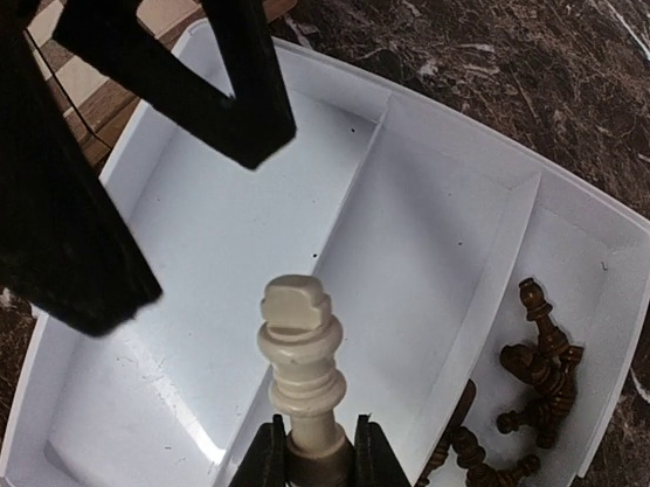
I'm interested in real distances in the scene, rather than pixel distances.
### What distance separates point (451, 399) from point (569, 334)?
The distance from point (451, 399) to point (569, 334) is 8.7 cm.

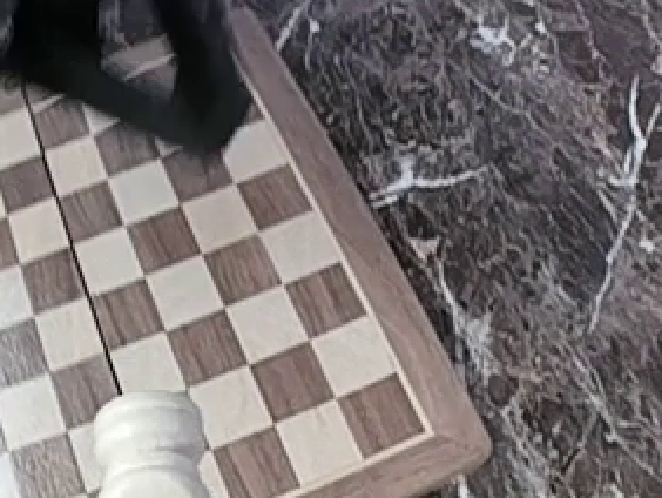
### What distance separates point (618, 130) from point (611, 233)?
The distance from point (618, 130) to point (611, 233) is 6.9 cm.

